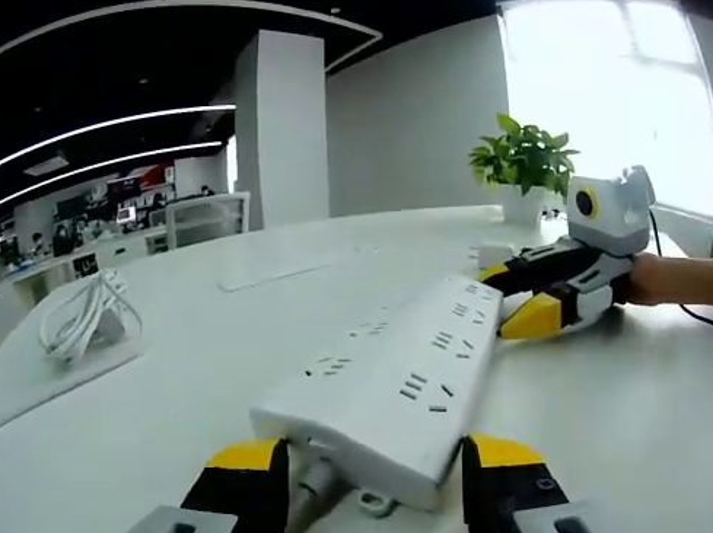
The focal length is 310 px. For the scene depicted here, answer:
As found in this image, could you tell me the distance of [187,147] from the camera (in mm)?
4688

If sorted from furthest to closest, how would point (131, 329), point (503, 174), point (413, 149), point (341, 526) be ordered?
1. point (413, 149)
2. point (503, 174)
3. point (131, 329)
4. point (341, 526)

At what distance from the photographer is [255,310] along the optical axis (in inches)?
11.89

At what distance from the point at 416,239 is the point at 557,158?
58.7cm

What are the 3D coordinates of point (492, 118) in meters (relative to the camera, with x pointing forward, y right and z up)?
(2.145, 1.077, 1.237)

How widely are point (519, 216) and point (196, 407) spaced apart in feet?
3.156

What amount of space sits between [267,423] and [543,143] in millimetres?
1033

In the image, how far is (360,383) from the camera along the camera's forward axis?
0.374ft

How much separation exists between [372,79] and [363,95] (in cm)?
21.7

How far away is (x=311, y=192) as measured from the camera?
2933 mm

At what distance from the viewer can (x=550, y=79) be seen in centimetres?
173.1

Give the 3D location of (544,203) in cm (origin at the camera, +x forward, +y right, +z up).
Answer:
(82.8, 58.3, 21.4)

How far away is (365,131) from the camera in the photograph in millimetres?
3182

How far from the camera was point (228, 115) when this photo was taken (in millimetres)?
4325

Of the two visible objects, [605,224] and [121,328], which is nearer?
[605,224]

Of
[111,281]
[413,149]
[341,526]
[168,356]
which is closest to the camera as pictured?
[341,526]

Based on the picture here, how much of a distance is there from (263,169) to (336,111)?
144.6 centimetres

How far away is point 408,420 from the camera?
10.0cm

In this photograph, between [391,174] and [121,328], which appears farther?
[391,174]

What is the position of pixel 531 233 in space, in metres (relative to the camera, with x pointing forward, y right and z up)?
(0.732, 0.465, 0.098)

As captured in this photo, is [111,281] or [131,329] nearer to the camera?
[131,329]

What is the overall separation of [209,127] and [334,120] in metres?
2.569

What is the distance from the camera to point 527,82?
189.1 centimetres
